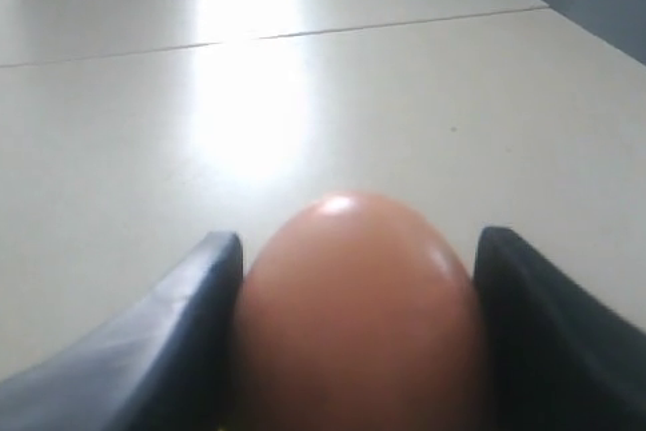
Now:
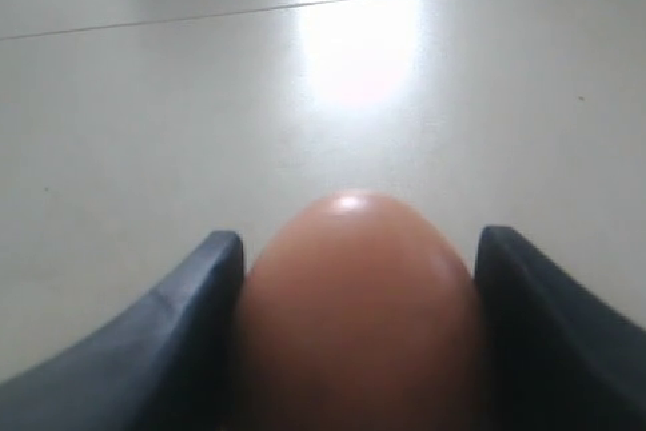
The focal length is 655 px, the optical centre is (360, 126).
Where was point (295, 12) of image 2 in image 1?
[191, 52]
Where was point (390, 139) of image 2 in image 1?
[285, 168]
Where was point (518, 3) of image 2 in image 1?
[407, 43]
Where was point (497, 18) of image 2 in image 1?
[388, 56]
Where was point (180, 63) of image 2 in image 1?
[71, 101]
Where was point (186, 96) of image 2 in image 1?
[76, 133]
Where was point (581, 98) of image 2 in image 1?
[463, 126]
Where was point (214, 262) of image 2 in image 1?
on the gripper
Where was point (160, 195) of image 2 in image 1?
[46, 230]
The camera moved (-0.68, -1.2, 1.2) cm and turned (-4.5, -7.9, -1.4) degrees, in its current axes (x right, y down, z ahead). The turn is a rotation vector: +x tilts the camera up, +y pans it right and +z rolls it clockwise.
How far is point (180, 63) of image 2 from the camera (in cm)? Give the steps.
In image 1: (71, 101)
Lens distortion: small
With the camera's turn undone = (71, 101) rotated by (4.5, 7.9, 1.4) degrees = (173, 46)
Disparity in y = 46 - 63 = -17 px
Pixels from centre = 46 - 126 = -80 px
Depth = (focal length * move down - pixels from centre * move ahead) / disparity = (655 * (-1.2) - (-80) * 1.2) / (-17) = (-786 - (-96)) / (-17) = -690 / (-17) = 40.6 cm
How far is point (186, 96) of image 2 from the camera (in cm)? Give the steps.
In image 1: (76, 133)
Lens distortion: small
With the camera's turn undone = (76, 133) rotated by (4.5, 7.9, 1.4) degrees = (178, 77)
Disparity in y = 77 - 96 = -19 px
Pixels from centre = 77 - 126 = -49 px
Depth = (focal length * move down - pixels from centre * move ahead) / disparity = (655 * (-1.2) - (-49) * 1.2) / (-19) = (-786 - (-58.8)) / (-19) = -727.2 / (-19) = 38.3 cm
